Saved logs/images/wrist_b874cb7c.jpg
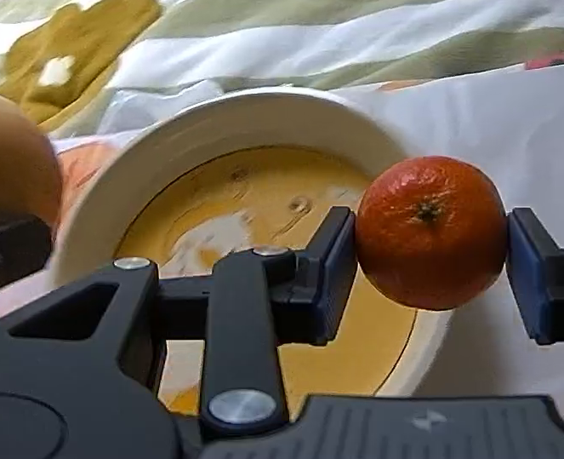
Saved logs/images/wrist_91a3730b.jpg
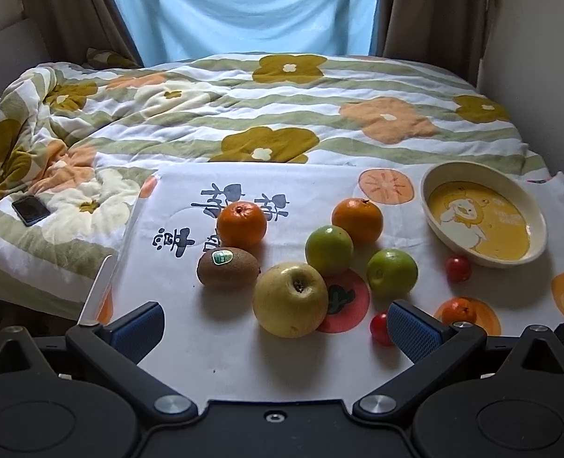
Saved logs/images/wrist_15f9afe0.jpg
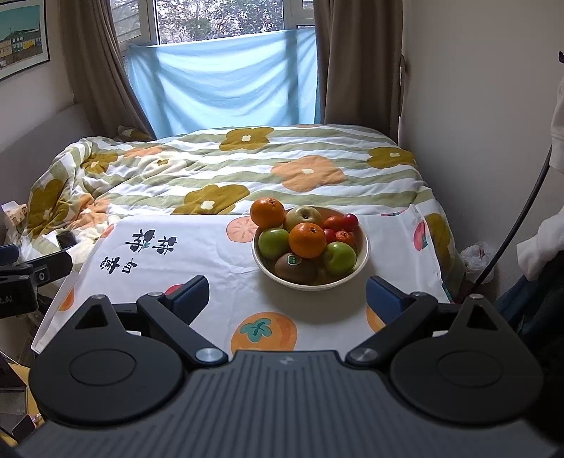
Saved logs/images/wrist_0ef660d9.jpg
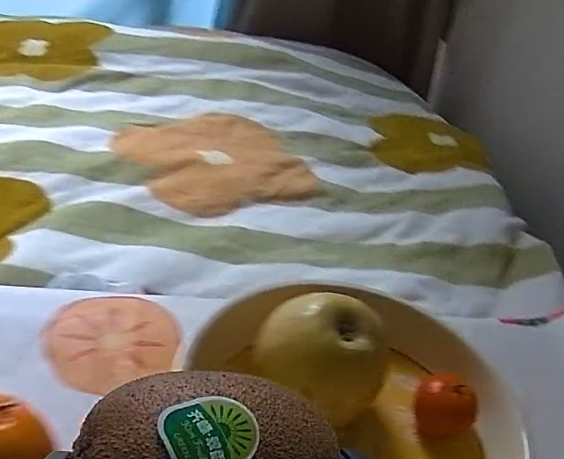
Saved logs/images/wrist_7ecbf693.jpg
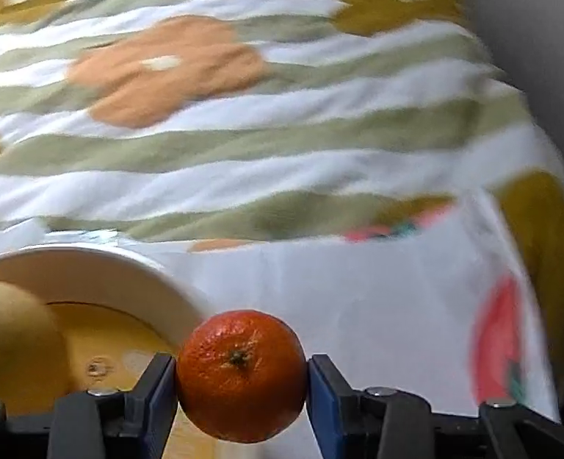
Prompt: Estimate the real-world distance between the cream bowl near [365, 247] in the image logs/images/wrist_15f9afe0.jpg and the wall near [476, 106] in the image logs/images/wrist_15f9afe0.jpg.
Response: My estimate is 79.4 cm.

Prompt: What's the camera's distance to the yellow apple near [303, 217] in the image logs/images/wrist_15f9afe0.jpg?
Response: The yellow apple near [303, 217] in the image logs/images/wrist_15f9afe0.jpg sits about 45.0 cm away.

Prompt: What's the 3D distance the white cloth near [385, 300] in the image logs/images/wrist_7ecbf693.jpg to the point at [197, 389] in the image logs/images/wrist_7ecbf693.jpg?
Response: About 16.4 cm, straight-line.

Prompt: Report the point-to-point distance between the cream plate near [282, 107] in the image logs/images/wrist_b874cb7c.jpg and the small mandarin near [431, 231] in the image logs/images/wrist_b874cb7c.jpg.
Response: Around 21.6 cm, point to point.

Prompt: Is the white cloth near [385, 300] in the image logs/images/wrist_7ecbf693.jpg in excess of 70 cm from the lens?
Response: No

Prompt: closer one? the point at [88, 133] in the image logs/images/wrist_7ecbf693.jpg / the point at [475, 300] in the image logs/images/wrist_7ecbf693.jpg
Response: The point at [475, 300] in the image logs/images/wrist_7ecbf693.jpg is closer to the camera.

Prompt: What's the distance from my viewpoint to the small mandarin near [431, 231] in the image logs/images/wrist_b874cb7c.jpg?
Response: It's roughly 12.3 cm from the lens.

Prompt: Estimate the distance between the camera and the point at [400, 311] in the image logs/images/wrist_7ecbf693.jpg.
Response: Somewhere near 26.6 cm.

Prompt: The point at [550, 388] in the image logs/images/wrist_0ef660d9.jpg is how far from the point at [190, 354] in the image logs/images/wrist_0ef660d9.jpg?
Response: I'd say 25.8 cm.

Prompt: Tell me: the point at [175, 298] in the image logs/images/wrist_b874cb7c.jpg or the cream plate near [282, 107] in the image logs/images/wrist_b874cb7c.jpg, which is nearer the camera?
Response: The point at [175, 298] in the image logs/images/wrist_b874cb7c.jpg, it seems.

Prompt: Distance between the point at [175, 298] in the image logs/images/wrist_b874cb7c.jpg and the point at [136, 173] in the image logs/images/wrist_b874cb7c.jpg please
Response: It's about 25.0 cm.

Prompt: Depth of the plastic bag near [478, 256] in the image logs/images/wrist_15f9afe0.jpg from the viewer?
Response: Around 74.5 cm.

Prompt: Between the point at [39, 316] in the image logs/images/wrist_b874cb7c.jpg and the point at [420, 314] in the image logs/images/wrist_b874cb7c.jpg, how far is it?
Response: Roughly 20.0 cm in a straight line.

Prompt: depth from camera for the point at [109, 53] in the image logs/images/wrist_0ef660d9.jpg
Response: Roughly 114.0 cm.

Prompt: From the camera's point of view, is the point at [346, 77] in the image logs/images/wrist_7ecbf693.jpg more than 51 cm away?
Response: Yes

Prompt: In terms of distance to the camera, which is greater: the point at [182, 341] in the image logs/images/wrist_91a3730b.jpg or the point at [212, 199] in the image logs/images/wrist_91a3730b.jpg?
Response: I think the point at [212, 199] in the image logs/images/wrist_91a3730b.jpg.

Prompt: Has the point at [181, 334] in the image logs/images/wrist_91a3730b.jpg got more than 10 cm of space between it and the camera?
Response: Yes

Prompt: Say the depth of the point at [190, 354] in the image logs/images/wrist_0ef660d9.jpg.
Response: Roughly 33.2 cm from the viewpoint.

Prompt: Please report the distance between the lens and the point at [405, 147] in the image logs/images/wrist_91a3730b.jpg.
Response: Roughly 87.9 cm from the viewpoint.

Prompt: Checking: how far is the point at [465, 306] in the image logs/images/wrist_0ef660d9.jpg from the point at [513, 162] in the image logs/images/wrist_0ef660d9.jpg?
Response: About 59.5 cm apart.

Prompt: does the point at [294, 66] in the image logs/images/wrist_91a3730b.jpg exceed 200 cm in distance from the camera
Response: No

